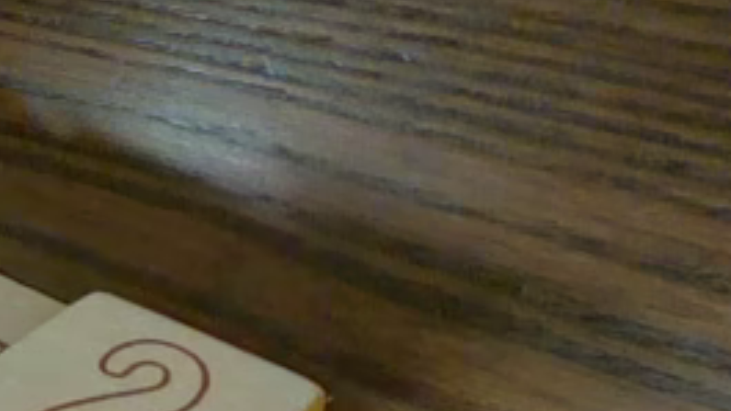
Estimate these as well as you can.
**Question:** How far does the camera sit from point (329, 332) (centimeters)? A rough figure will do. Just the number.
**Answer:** 9

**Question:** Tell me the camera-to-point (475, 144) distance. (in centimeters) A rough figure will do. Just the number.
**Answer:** 8

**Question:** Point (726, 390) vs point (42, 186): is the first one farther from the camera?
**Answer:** Nope.

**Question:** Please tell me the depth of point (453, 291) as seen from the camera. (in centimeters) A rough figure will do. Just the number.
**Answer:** 9

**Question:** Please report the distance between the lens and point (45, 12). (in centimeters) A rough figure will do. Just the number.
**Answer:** 9

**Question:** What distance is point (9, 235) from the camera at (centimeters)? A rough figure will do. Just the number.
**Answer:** 11

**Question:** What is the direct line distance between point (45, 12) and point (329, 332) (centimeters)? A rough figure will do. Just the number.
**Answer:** 5

